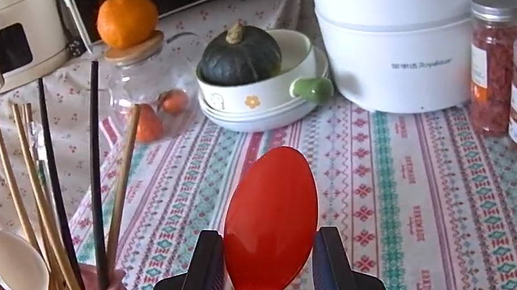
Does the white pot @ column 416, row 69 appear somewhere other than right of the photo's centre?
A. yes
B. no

B

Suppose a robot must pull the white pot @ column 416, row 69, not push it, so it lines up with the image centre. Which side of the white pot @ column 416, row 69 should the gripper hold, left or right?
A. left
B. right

A

